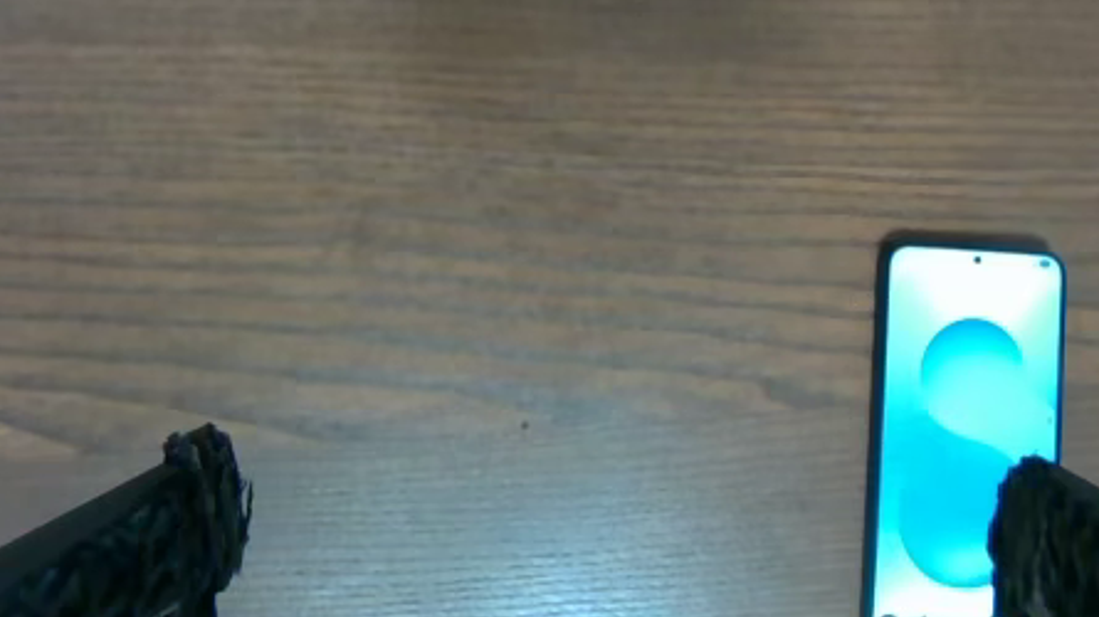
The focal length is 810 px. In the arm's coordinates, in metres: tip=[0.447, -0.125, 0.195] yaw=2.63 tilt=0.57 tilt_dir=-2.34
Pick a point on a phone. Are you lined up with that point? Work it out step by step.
Phone: at (971, 287)
Going straight down, the gripper lands at: (526, 365)
Offset right in the picture ≈ 0.170 m
Offset up in the picture ≈ 0.030 m
Picture right, in the arm's axes = (cos(yaw), sin(yaw)) = (cos(2.63), sin(2.63)) = (-0.872, 0.490)
Picture up, in the arm's axes = (-sin(yaw), cos(yaw)) = (-0.490, -0.872)
Move = offset right × picture right + offset up × picture up = 0.170 × (-0.872, 0.490) + 0.030 × (-0.490, -0.872) = (-0.163, 0.057) m
Goal = tip + move = (0.447, -0.125) + (-0.163, 0.057) = (0.284, -0.068) m
Length of the move = √((-0.163)² + 0.057²) = 0.173 m
Lined up (within 0.02 m)? 0.173 ≥ 0.02, so no
